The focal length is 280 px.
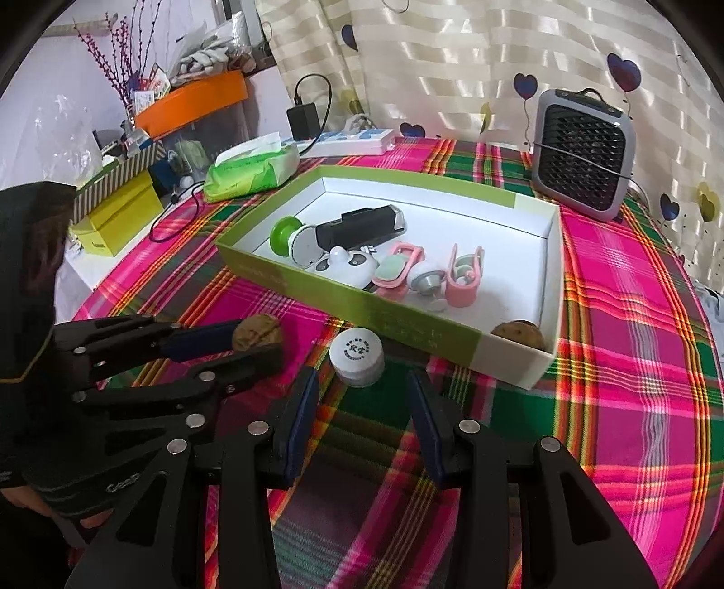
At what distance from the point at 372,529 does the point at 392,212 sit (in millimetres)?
204

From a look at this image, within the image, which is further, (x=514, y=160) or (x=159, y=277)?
(x=514, y=160)

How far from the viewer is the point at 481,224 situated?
0.720ft

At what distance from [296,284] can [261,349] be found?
52mm

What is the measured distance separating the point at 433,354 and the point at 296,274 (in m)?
0.091

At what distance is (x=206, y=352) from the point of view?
0.144 metres

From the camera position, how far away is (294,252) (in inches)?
7.64

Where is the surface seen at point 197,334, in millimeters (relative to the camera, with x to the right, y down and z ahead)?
(-92, 17, 137)

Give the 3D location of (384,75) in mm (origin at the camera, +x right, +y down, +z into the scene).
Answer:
(39, -375, 344)

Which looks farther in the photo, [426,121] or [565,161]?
[426,121]

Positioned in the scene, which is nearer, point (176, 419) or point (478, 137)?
point (176, 419)

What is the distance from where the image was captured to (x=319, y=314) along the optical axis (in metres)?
0.180

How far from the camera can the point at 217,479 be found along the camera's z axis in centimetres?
6.2

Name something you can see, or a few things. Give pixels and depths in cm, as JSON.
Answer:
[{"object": "white cap", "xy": [358, 357], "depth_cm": 13.4}]

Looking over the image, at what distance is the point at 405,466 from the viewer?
4.40 inches

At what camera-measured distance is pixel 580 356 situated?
0.419ft

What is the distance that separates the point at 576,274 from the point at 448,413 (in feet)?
0.570

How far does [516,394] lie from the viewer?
4.88 inches
